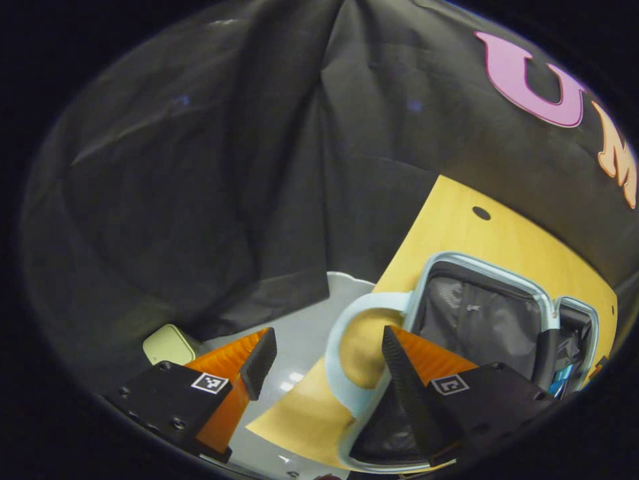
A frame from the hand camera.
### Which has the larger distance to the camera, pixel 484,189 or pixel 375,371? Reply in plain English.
Between pixel 484,189 and pixel 375,371, the greater distance from the camera belongs to pixel 484,189.

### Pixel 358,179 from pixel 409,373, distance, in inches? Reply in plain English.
The straight-line distance between pixel 358,179 and pixel 409,373 is 27.2 inches.

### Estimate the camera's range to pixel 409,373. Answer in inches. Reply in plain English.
Measured from the camera, pixel 409,373 is 2.9 inches away.

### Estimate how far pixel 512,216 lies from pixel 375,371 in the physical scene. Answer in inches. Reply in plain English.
The vector from pixel 375,371 to pixel 512,216 has a length of 24.0 inches.

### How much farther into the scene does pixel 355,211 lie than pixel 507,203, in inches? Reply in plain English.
The front-to-back separation from pixel 507,203 back to pixel 355,211 is 13.6 inches.

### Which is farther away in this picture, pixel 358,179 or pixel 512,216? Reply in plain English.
Checking pixel 358,179 against pixel 512,216, the farther from the camera turns out to be pixel 358,179.

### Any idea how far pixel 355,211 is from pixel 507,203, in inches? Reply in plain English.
The segment joining pixel 355,211 and pixel 507,203 has a length of 21.7 inches.

